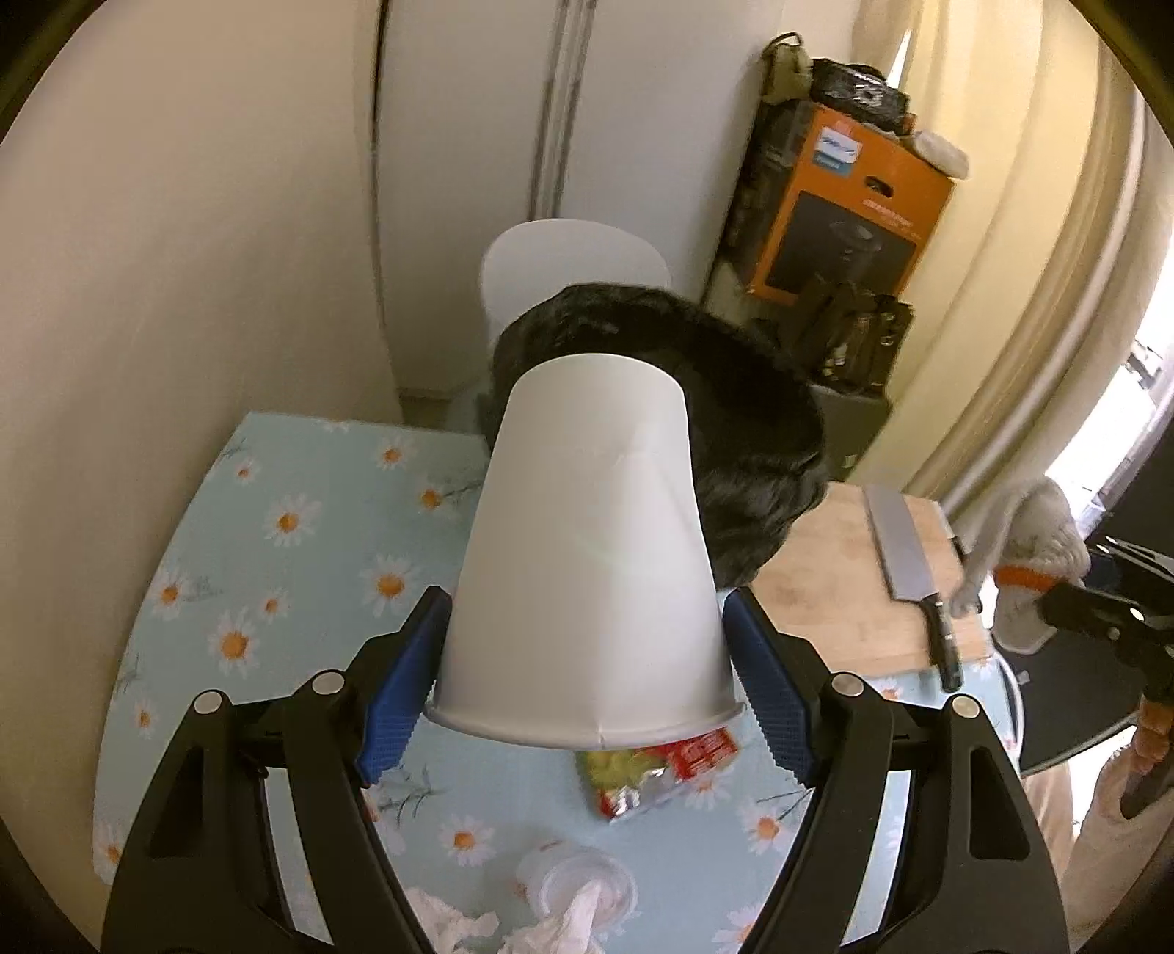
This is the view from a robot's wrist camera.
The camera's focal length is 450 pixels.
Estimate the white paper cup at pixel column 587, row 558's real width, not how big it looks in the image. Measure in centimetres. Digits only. 5.7
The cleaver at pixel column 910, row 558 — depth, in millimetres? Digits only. 433
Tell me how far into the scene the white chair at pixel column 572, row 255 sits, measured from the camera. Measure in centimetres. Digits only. 88.1
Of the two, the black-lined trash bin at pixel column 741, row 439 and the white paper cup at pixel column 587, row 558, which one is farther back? black-lined trash bin
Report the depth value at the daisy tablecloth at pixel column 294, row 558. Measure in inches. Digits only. 13.7
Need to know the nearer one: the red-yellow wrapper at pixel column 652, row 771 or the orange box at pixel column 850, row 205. red-yellow wrapper
